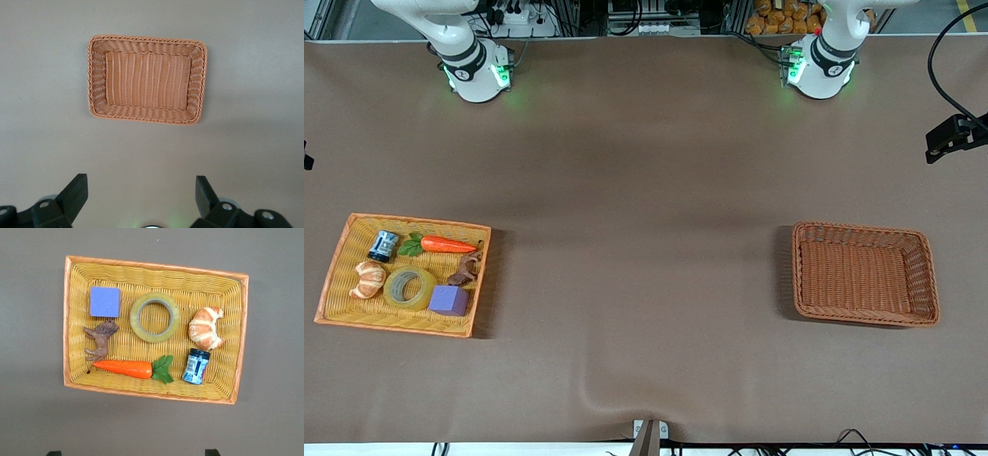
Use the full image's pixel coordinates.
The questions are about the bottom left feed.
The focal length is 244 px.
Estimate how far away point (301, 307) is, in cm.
58.4
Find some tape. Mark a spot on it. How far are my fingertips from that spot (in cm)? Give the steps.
Where the fingertips would meet: at (134, 453), depth ≈ 16.4 cm
Tape: at (136, 317), depth ≈ 54.1 cm
Forward = object depth − fingertip depth = 54.1 − 16.4 = 37.7 cm
Right of the fingertips ≈ -1.9 cm
Down from the fingertips ≈ -16.6 cm
Total distance = √(forward² + right² + down²) = √(37.7² + (-1.9)² + (-16.6)²) = 41.2 cm
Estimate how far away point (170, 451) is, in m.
0.629
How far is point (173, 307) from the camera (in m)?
0.533
